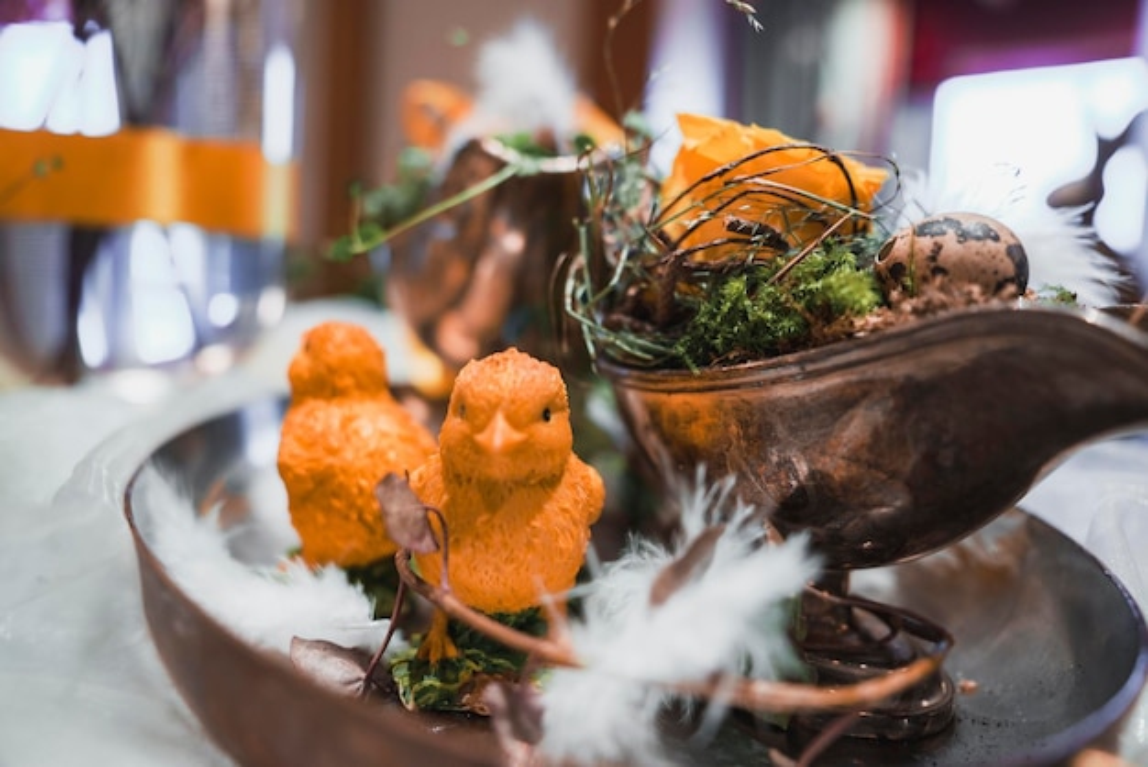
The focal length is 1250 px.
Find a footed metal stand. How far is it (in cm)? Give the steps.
Pixel: (872, 655)
Edge pixels: (805, 591), (939, 731)
Span in the image = sqrt((939 - 805)^2 + (731 - 591)^2) = 194 px
Real span ≈ 4.6 cm
Depth = focal length * real span / span in the image = 1250 * 4.6 / 194 = 29.6 cm
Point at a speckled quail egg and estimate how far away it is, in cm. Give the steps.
Pixel: (954, 255)
Edge pixels: (877, 257), (1026, 255)
Span in the image = sqrt((1026 - 877)^2 + (257 - 255)^2) = 149 px
Real span ≈ 3.0 cm
Depth = focal length * real span / span in the image = 1250 * 3.0 / 149 = 25.2 cm
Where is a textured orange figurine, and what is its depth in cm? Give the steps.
Pixel: (507, 492)
Edge pixels: (455, 654), (521, 353)
Span in the image = sqrt((521 - 455)^2 + (654 - 353)^2) = 308 px
Real span ≈ 6.6 cm
Depth = focal length * real span / span in the image = 1250 * 6.6 / 308 = 26.8 cm
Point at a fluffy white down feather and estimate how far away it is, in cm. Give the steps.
Pixel: (250, 582)
Edge pixels: (136, 511), (376, 646)
Span in the image = sqrt((376 - 136)^2 + (646 - 511)^2) = 275 px
Real span ≈ 6.6 cm
Depth = focal length * real span / span in the image = 1250 * 6.6 / 275 = 30.0 cm
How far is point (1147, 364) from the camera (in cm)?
21.6
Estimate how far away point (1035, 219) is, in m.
0.283
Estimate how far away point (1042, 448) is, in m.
0.243
